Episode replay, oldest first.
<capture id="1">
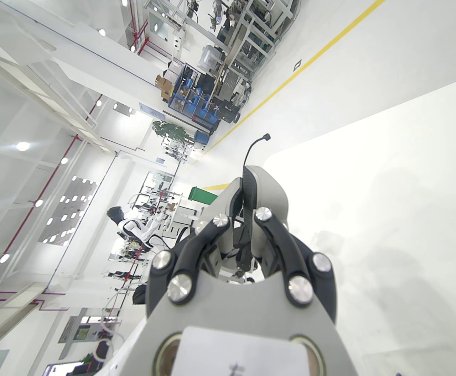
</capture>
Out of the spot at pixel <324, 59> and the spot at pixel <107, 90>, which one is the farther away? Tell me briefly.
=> The spot at pixel <107, 90> is the more distant one.
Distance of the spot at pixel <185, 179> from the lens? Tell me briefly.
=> The depth is 5.74 m.
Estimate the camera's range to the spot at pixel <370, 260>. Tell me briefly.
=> About 0.24 m.
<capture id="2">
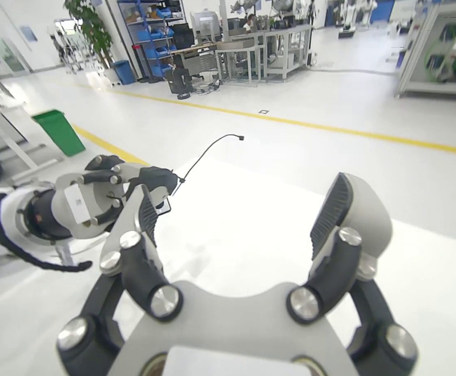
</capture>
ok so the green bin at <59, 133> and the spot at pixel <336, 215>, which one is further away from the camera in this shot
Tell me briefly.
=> Probably the green bin at <59, 133>.
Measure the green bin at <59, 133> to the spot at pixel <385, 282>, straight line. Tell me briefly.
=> Somewhere around 2.80 m.
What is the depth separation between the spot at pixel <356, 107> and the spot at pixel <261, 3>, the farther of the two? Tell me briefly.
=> The spot at pixel <261, 3> is 0.88 m farther back.
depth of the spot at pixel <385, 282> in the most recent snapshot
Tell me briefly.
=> Its depth is about 0.29 m.
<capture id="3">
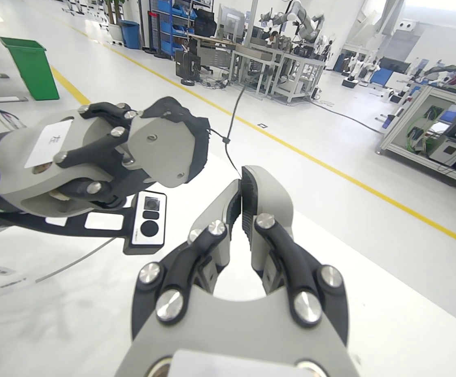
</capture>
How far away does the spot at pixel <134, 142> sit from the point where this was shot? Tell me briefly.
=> About 0.11 m.
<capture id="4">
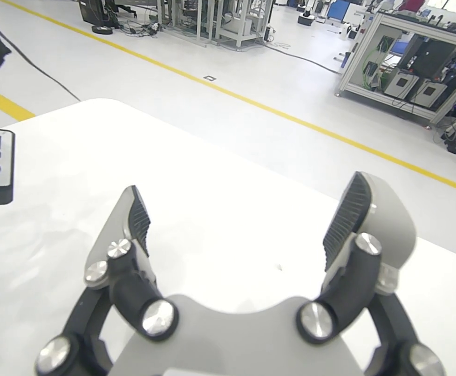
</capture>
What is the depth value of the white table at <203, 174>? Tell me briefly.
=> Depth: 0.40 m.
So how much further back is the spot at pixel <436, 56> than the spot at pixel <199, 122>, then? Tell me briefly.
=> Approximately 0.44 m.
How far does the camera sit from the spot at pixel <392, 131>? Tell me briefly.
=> It's roughly 2.16 m from the lens.
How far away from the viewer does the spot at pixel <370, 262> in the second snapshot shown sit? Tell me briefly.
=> 0.08 m from the camera.
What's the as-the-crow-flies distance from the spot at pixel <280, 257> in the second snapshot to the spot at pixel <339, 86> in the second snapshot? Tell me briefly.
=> Just about 3.41 m.
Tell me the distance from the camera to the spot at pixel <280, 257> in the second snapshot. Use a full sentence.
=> The camera is 0.35 m from the spot at pixel <280, 257> in the second snapshot.
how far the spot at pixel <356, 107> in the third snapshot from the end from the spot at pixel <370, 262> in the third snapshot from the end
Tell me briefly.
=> My estimate is 2.80 m.
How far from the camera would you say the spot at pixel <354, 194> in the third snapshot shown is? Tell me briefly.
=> 1.67 m or so.
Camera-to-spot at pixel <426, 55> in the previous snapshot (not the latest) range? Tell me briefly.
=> 4.10 m, roughly.
